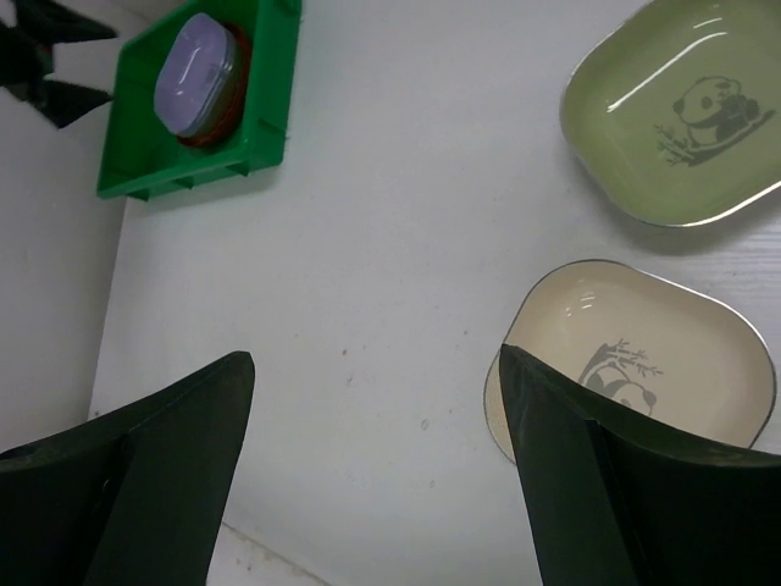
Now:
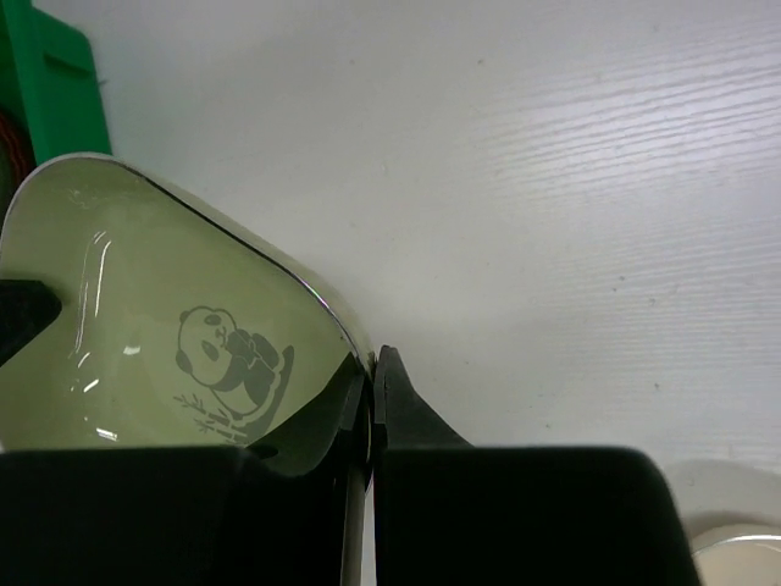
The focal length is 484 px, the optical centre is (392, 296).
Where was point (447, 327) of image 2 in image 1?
[443, 158]
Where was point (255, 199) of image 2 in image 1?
[357, 83]
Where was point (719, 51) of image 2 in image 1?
out of view
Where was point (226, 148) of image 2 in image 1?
[350, 54]
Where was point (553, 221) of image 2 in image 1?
[520, 86]
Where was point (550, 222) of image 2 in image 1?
[519, 86]
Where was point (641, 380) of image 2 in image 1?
[553, 190]
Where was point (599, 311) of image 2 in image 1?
[536, 143]
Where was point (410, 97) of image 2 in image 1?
[456, 16]
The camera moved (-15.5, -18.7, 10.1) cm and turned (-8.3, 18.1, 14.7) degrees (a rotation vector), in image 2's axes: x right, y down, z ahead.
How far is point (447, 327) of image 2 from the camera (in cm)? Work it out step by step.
Match in image 1: (443, 158)
Lens distortion: small
Corrected for the turn = (443, 158) rotated by (8.3, -18.1, -14.7) degrees = (238, 84)
Parallax in y = 84 - 327 = -243 px
Pixels from centre = 84 - 296 = -212 px
Depth = (focal length * move down - pixels from centre * move ahead) / parallax = (484 * (-18.7) - (-212) * 10.1) / (-243) = (-9050.8 - (-2141.2)) / (-243) = -6909.6 / (-243) = 28.4 cm
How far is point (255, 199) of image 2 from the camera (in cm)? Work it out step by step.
Match in image 1: (357, 83)
Lens distortion: small
Corrected for the turn = (357, 83) rotated by (8.3, -18.1, -14.7) degrees = (110, 7)
Parallax in y = 7 - 199 = -192 px
Pixels from centre = 7 - 296 = -289 px
Depth = (focal length * move down - pixels from centre * move ahead) / parallax = (484 * (-18.7) - (-289) * 10.1) / (-192) = (-9050.8 - (-2918.9)) / (-192) = -6131.9 / (-192) = 31.9 cm
